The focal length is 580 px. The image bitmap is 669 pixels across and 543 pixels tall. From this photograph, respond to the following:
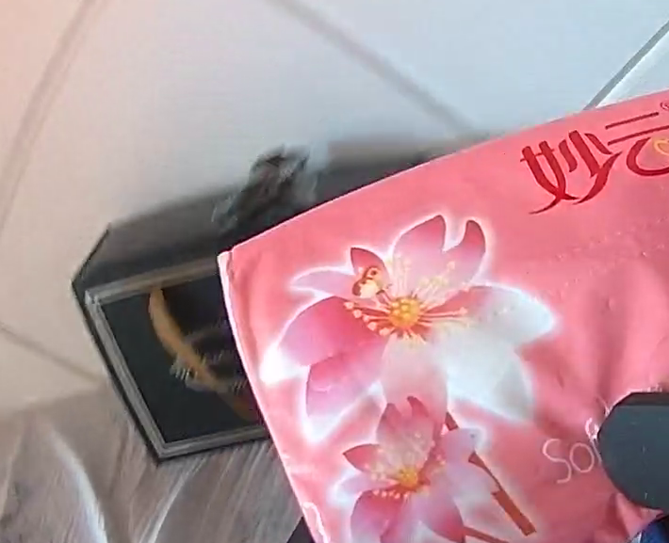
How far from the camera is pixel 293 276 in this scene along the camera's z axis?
0.113 metres

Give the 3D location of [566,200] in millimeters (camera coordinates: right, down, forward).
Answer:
(44, -15, 106)

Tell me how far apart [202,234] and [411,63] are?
8.16 inches

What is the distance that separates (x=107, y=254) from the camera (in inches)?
14.15

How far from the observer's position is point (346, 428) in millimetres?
98

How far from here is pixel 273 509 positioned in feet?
1.206

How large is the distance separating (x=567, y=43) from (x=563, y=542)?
17.18 inches

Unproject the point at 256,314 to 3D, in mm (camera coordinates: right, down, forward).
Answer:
(-15, 8, 112)

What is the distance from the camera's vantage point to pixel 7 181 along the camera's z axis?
0.432 metres

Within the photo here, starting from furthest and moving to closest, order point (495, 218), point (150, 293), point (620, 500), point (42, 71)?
point (42, 71) → point (150, 293) → point (495, 218) → point (620, 500)

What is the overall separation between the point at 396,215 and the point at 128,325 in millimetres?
287

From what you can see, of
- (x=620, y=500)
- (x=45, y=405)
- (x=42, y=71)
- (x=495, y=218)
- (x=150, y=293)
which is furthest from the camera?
(x=45, y=405)

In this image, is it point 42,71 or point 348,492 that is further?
point 42,71

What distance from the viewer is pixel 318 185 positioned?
14.74 inches

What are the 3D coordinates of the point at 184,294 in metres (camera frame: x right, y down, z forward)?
(-0.094, 0.011, 0.354)

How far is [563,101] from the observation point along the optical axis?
444 mm

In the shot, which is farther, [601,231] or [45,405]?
[45,405]

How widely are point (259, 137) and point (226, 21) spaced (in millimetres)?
97

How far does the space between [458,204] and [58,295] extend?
1.508 ft

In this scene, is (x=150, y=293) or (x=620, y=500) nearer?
(x=620, y=500)

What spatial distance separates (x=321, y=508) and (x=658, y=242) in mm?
80

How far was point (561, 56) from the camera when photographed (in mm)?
427

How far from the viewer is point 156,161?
444mm
